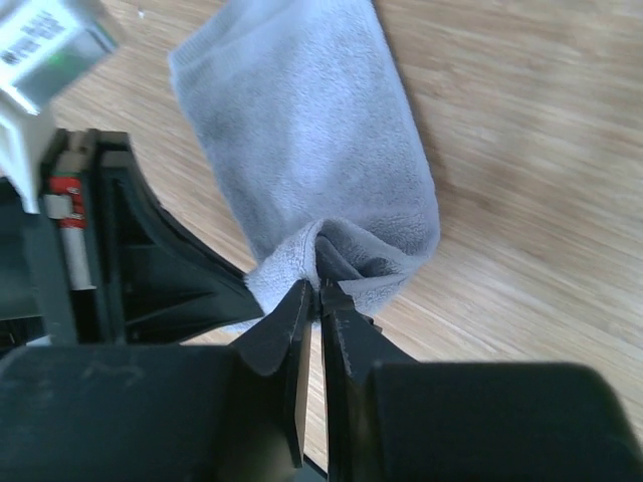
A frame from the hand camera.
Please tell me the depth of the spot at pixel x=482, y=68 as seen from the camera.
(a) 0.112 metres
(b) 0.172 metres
(b)
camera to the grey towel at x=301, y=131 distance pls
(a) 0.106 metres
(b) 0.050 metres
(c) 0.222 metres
(c)
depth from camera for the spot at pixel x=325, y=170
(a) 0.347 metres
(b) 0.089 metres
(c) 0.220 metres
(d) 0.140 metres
(c)
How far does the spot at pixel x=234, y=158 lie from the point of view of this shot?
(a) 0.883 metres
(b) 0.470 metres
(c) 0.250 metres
(c)
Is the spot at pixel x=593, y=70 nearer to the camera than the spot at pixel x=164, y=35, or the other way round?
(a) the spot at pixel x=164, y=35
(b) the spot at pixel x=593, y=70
(b)
